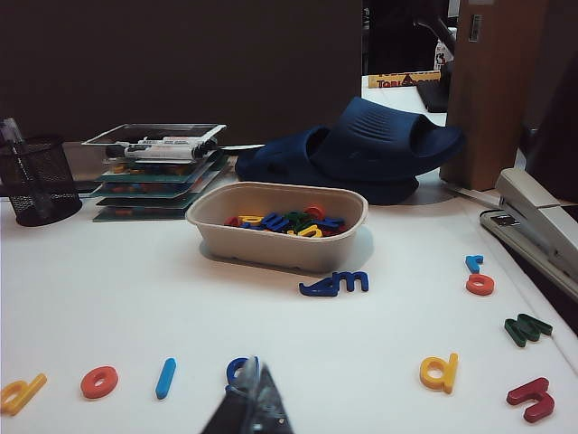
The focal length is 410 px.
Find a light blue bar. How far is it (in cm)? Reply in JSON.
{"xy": [165, 378], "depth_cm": 29.6}
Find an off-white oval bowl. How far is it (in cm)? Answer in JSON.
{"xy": [275, 233], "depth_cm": 38.4}
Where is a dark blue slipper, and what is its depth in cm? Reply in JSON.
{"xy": [361, 149], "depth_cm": 50.3}
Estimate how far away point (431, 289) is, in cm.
37.1
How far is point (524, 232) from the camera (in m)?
0.415
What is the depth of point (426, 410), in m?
0.264
